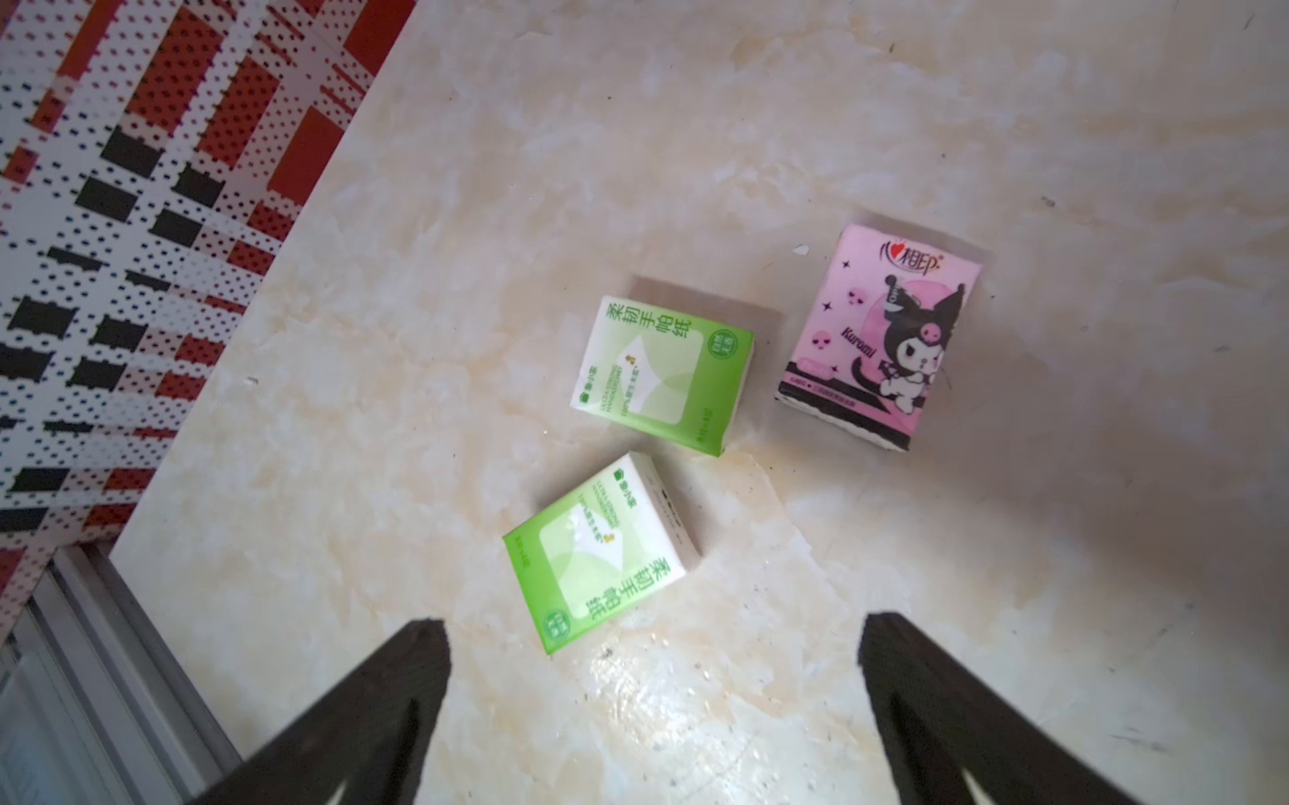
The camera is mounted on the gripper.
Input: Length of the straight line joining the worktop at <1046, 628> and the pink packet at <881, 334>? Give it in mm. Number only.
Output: 118
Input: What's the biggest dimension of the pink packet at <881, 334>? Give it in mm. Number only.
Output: 73
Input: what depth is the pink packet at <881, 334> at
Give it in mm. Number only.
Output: 173
